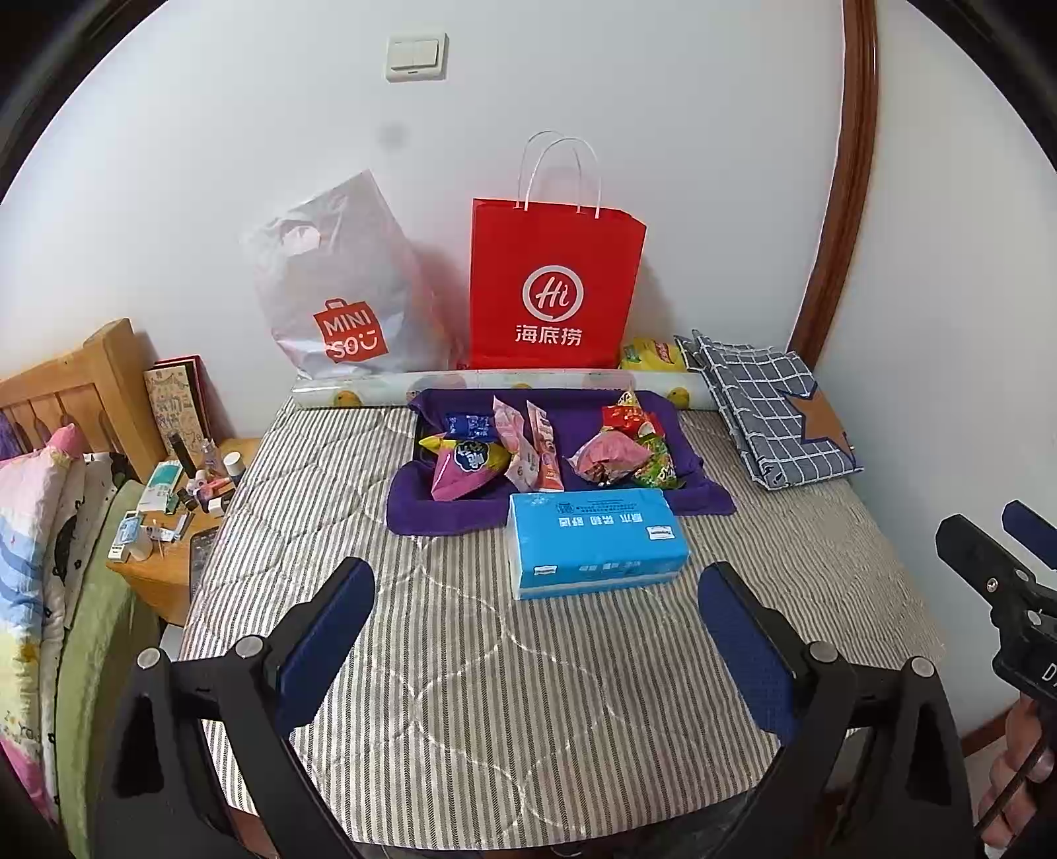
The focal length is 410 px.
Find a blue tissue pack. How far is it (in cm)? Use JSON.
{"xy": [603, 538], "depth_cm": 34.4}
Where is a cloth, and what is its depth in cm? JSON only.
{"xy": [574, 413], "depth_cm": 57.4}
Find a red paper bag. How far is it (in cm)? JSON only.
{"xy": [552, 269], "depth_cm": 51.3}
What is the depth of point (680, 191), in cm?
55.3
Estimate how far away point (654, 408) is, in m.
0.570
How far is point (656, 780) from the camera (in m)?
0.229
